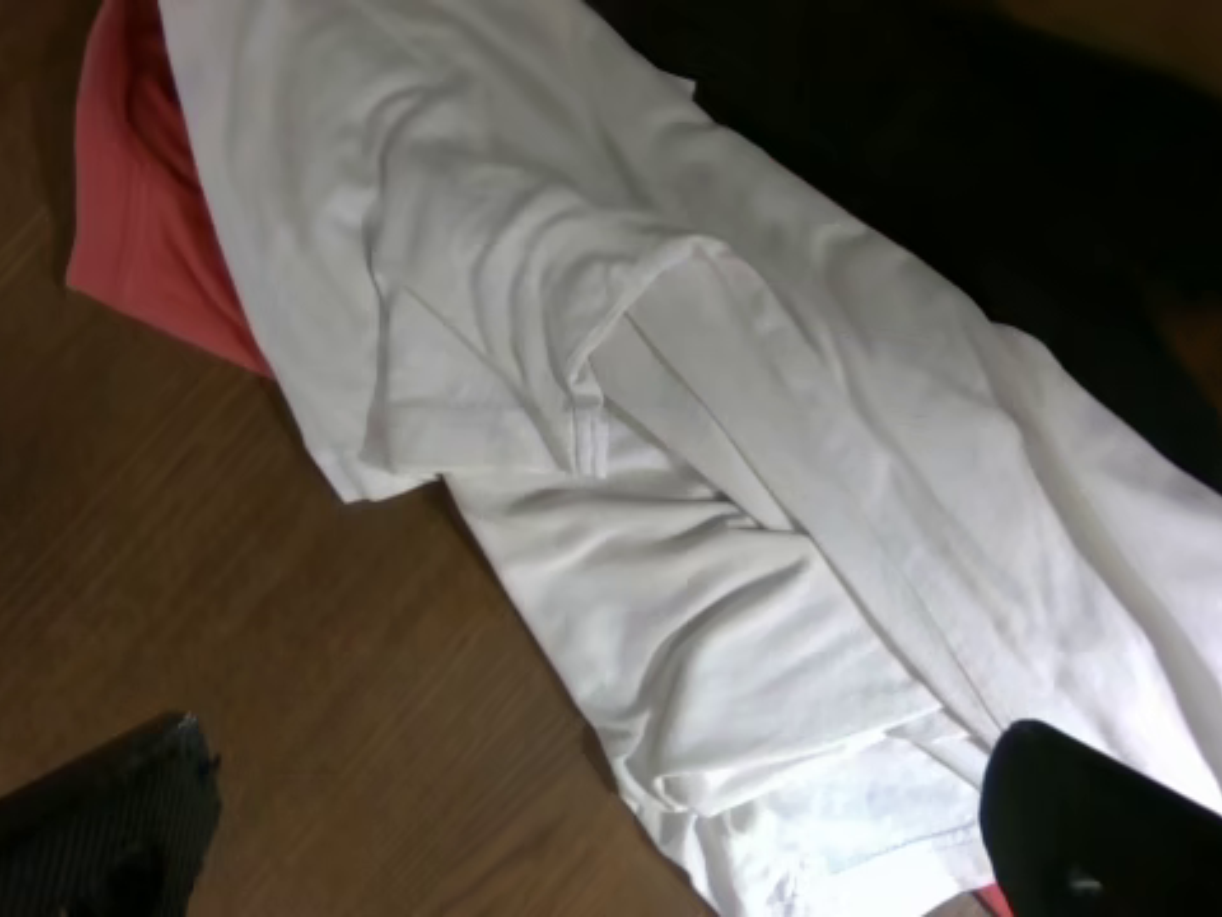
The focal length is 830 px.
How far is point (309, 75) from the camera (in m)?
0.282
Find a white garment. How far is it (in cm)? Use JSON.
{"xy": [851, 551], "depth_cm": 27.9}
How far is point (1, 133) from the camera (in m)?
0.299
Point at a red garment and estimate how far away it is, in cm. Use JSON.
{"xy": [143, 266], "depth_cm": 28.8}
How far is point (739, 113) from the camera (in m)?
0.309
